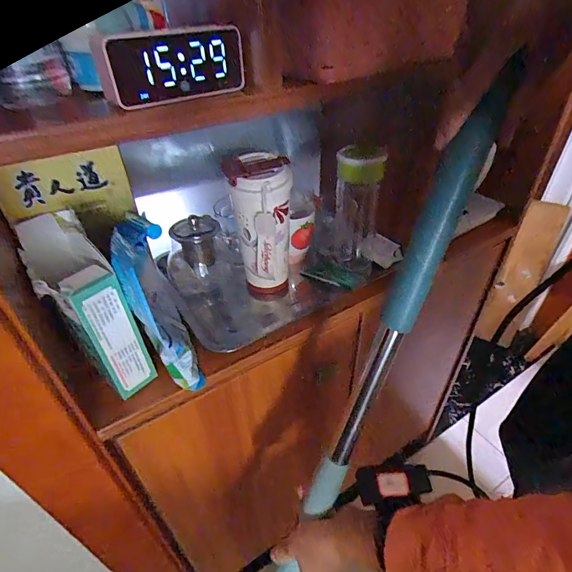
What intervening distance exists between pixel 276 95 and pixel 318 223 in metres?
0.262

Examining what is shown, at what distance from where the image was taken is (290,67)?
1.057 ft

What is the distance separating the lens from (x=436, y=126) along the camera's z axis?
499 mm

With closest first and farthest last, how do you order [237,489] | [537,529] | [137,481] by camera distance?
[537,529], [137,481], [237,489]

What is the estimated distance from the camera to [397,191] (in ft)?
1.804

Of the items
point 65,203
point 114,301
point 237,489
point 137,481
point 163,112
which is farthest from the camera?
point 237,489

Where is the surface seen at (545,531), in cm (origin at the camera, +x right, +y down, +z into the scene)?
(19.3, 18.2, 27.3)

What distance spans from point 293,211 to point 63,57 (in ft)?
1.073

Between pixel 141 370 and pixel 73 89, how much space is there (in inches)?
11.95

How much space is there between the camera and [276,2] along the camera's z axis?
8.79 inches

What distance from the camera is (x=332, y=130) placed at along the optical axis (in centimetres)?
63.1

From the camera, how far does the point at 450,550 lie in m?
0.307

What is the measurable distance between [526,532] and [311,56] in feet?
1.408

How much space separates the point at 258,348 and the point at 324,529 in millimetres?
214

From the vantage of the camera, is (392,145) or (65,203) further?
(392,145)

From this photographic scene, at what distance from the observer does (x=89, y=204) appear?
1.421 feet

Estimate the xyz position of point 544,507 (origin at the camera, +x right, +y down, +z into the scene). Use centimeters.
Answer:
(20.1, 17.3, 28.7)

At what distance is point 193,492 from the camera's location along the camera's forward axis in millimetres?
650

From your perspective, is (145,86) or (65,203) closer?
(145,86)

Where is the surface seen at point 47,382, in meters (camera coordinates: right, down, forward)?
(-0.211, 0.085, 0.324)

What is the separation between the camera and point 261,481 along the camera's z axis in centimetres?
68.4

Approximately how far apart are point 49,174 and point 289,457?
0.584 meters

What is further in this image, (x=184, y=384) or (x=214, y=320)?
(x=214, y=320)
